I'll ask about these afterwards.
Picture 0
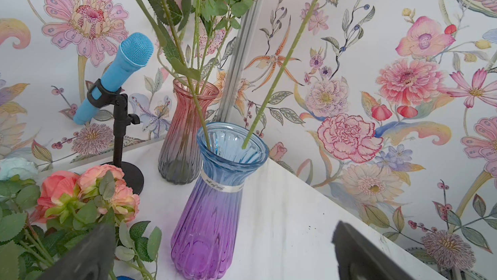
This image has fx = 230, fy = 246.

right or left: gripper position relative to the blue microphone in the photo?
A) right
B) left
A

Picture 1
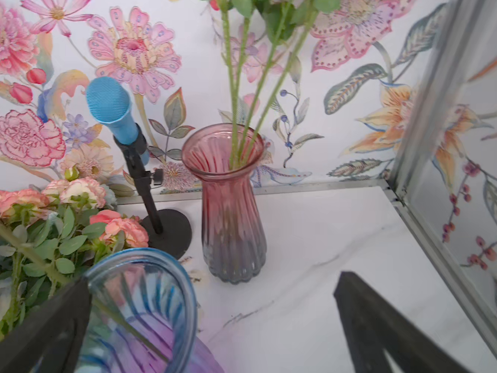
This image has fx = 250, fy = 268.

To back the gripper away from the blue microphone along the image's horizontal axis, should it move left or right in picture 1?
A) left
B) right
B

